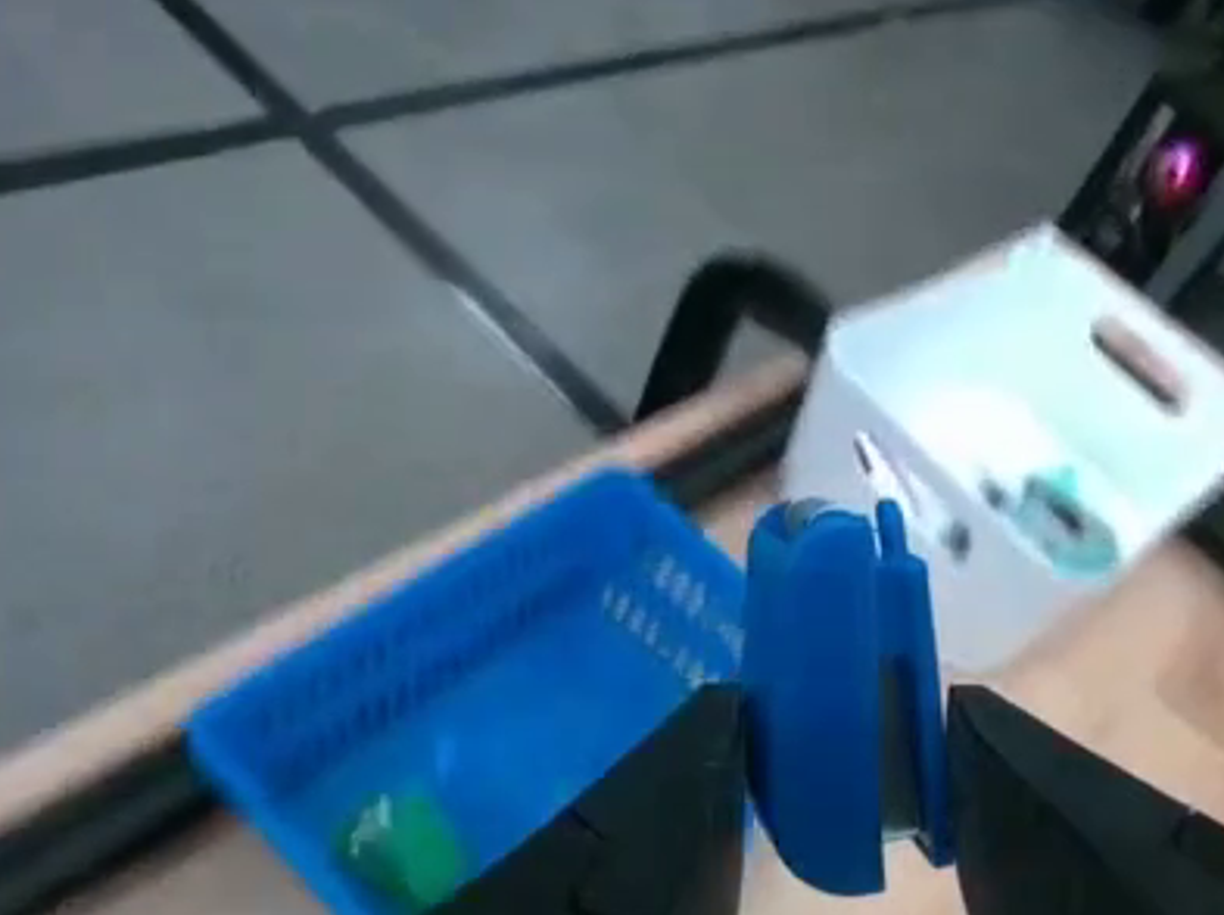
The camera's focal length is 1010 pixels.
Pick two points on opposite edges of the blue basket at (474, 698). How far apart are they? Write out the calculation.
True span ≈ 15.2 cm
Opposite edges: (267, 834), (722, 552)
Span in the image = √((722 - 267)² + (834 - 552)²) = 535 px
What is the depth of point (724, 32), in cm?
262.3
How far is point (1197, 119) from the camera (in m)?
2.03
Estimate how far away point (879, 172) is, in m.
2.43
